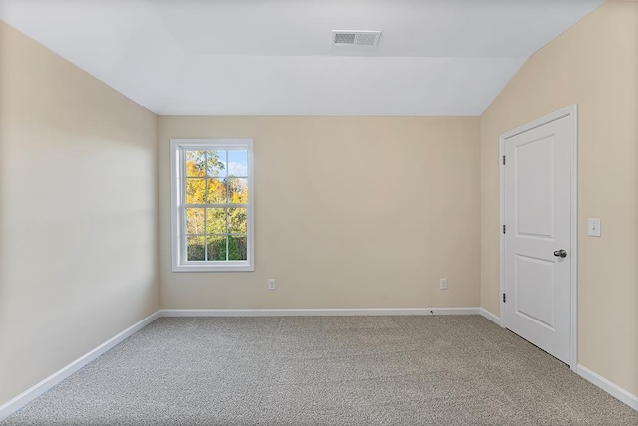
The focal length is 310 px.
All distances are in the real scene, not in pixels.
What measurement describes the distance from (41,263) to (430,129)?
3925mm

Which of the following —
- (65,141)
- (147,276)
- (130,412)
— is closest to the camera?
(130,412)

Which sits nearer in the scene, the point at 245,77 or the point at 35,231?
the point at 35,231

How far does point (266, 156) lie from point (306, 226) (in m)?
0.97

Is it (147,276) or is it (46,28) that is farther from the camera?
(147,276)

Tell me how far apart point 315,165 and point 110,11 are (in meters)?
2.30

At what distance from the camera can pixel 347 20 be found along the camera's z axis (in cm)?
245

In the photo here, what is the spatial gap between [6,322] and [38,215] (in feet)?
2.31

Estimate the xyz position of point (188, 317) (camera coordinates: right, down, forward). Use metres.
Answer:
(-1.56, 1.25, 3.75)

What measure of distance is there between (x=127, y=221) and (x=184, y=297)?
116 cm

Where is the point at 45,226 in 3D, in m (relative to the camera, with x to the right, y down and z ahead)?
(-1.95, 0.10, 2.22)

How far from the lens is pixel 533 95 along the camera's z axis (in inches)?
114

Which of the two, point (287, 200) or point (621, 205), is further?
point (287, 200)

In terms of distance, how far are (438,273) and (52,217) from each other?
3805mm

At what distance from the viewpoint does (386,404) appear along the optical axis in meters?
2.01

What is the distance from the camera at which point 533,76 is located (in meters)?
2.88

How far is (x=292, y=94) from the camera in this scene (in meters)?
3.42

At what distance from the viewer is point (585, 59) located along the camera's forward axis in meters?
2.34

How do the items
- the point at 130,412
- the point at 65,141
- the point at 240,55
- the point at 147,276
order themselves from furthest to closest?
the point at 147,276 → the point at 240,55 → the point at 65,141 → the point at 130,412

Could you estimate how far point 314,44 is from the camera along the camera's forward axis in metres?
2.76

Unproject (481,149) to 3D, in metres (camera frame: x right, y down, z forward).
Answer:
(1.99, -0.77, 3.80)

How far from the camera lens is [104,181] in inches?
111

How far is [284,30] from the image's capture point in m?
2.55
